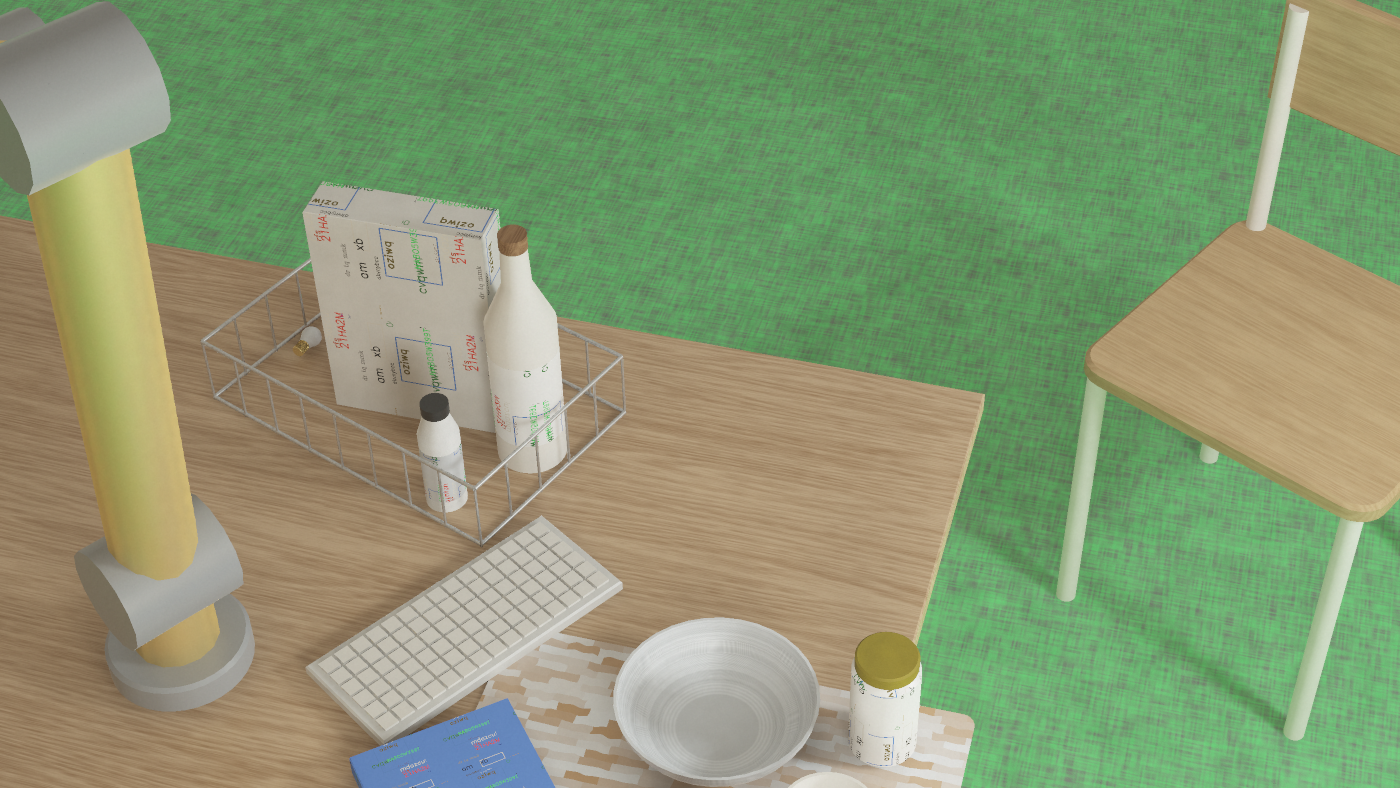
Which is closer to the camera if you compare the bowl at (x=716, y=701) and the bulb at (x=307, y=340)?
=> It's the bowl.
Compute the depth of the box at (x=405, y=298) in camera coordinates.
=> The depth is 7.5 feet.
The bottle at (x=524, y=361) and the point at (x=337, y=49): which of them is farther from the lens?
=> That's the point at (x=337, y=49).
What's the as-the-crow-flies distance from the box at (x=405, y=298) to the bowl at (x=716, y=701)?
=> Close to 1.8 feet.
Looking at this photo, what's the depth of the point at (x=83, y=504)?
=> Depth: 7.6 feet.
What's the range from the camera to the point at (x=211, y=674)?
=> Depth: 6.9 feet.
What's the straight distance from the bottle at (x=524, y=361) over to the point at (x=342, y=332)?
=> About 0.8 feet.
